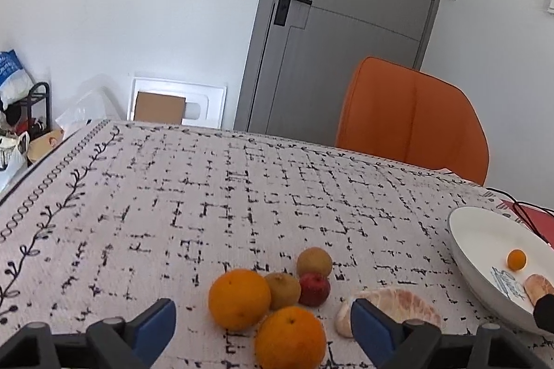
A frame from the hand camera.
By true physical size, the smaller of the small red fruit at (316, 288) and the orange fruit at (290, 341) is the small red fruit.
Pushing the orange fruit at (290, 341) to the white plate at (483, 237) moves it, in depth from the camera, farther
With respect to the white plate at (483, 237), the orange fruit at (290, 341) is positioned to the left in the frame.
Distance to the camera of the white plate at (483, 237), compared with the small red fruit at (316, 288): farther.
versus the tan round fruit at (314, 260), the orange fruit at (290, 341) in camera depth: closer
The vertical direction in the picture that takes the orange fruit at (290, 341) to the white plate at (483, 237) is up.
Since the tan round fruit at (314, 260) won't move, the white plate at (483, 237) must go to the left in the image to meet it.
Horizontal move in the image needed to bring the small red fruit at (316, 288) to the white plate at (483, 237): right.
